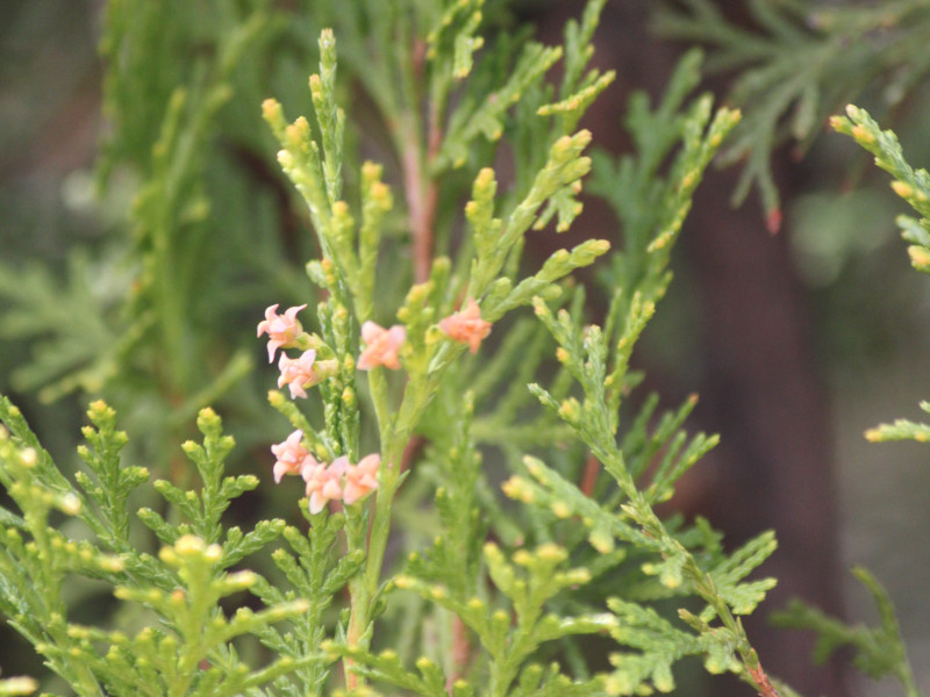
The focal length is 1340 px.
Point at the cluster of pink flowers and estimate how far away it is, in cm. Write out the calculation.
Position in the image: (320, 371)
Edge pixels: (276, 482), (469, 299)
Apparent size = √((469 − 276)² + (482 − 299)²) = 266 px
Physical size ≈ 1.9 cm
Depth = focal length × physical size / apparent size = 1340 × 1.9 / 266 = 9.6 cm
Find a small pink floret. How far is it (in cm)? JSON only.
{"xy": [280, 328], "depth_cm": 9.8}
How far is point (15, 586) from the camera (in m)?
0.097
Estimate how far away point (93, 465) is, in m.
0.098
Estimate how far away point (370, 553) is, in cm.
9.9
